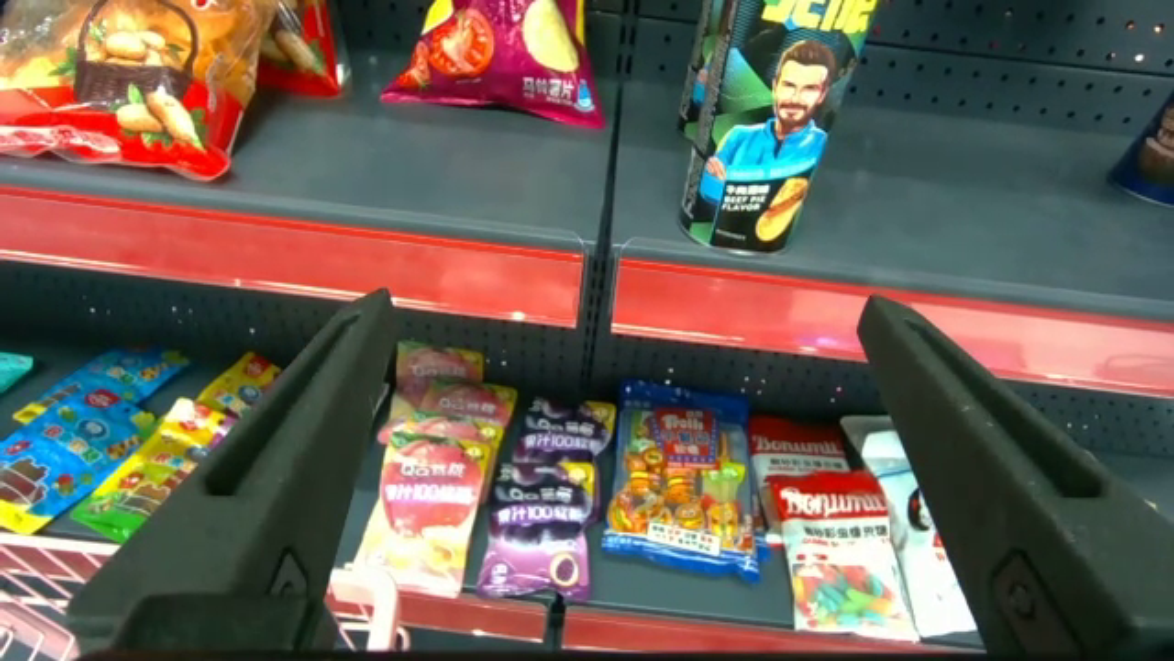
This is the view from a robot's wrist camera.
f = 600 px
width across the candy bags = 0.157m
